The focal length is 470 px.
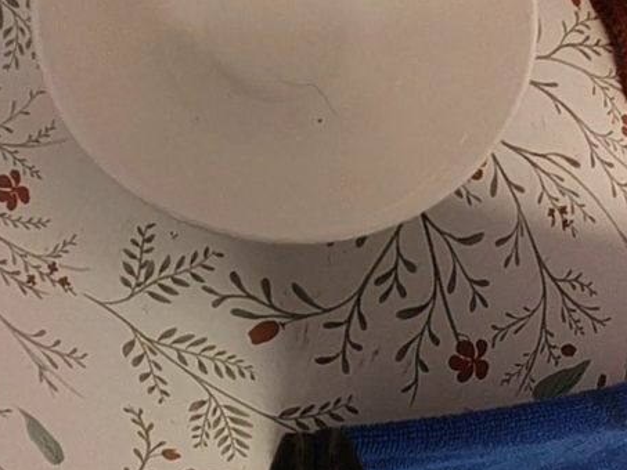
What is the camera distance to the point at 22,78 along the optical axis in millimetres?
139

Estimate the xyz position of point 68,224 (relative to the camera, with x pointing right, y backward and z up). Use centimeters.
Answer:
(-8.3, -14.6, 0.3)

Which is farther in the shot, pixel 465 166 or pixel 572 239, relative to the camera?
pixel 572 239

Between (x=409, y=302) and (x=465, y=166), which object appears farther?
(x=409, y=302)

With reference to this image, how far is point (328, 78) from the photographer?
14.5cm

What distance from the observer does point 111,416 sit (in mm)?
154

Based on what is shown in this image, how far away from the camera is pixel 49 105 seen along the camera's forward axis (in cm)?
14.1

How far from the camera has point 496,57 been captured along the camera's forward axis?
10.0cm

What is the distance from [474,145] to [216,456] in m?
0.139

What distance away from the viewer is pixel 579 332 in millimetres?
179

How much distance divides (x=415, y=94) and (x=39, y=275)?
0.446 ft

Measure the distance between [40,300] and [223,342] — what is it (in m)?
0.067

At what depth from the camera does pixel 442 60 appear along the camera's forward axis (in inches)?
4.46

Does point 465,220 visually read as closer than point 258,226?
No

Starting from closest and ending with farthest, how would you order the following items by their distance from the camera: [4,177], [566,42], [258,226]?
[258,226]
[4,177]
[566,42]

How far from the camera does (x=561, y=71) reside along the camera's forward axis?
167mm

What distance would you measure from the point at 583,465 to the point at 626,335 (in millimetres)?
64

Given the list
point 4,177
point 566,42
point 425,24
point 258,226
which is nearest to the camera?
point 258,226

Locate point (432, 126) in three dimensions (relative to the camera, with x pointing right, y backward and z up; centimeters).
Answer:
(2.8, -10.8, 2.6)

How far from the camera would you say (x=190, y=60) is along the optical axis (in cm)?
13.6

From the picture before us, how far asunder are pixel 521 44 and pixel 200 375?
14.2cm

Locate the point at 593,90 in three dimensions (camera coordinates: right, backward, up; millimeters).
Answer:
(119, -170, 60)

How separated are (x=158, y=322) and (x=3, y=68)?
0.354 feet
